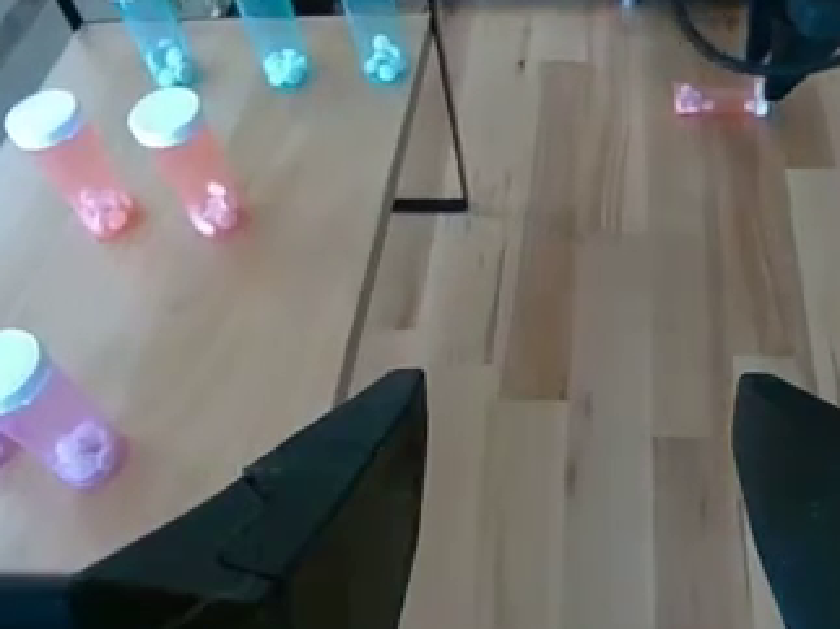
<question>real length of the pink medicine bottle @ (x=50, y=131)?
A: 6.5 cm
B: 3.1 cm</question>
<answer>A: 6.5 cm</answer>
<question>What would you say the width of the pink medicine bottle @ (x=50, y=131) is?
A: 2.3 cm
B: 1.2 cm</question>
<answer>A: 2.3 cm</answer>
